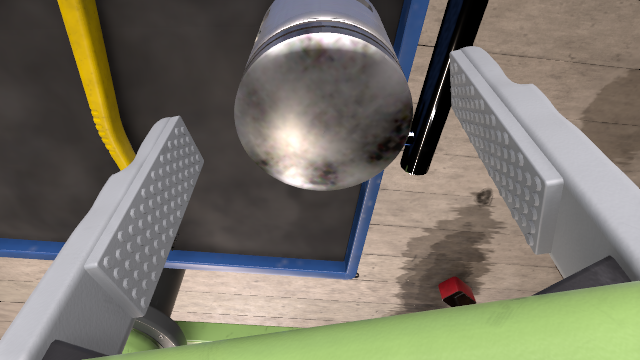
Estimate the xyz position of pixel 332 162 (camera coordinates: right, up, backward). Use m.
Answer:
(0.005, 0.006, -0.143)

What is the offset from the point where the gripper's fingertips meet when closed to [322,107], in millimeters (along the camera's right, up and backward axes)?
(3, -2, 16)

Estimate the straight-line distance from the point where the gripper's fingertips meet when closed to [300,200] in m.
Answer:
0.122

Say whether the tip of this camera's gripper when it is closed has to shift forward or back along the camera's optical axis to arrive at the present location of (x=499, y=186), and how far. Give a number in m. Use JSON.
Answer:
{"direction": "back", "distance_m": 0.040}

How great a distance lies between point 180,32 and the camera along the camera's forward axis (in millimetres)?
191

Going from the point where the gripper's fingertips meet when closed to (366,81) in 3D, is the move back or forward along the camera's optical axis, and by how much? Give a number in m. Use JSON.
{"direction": "back", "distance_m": 0.019}

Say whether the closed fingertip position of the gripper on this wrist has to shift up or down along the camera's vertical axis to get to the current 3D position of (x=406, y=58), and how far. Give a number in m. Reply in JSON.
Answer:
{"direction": "up", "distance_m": 0.033}

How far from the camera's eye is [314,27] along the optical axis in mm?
124

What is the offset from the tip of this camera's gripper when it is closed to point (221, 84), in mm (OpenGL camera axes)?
(-51, 25, -64)

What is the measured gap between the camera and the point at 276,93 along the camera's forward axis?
0.416ft

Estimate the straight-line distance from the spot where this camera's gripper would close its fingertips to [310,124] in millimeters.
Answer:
14

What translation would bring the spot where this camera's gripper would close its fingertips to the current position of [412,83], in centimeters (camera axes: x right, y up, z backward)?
(29.4, 27.9, -108.9)

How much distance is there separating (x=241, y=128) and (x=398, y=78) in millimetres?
56

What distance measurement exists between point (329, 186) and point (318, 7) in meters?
0.066

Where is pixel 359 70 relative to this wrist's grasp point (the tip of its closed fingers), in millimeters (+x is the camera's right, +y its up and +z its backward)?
(14, 9, 21)

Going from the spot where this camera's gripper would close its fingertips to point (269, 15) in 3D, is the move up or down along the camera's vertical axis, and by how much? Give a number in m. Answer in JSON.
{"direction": "up", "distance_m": 0.043}

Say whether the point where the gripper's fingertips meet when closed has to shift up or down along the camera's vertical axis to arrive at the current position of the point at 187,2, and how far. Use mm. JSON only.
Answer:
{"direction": "up", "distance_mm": 57}

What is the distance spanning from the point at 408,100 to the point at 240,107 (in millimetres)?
57

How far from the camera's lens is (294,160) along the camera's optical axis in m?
0.143

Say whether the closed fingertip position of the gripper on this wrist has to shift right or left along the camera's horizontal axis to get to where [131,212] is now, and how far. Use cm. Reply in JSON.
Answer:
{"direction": "left", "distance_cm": 4.9}
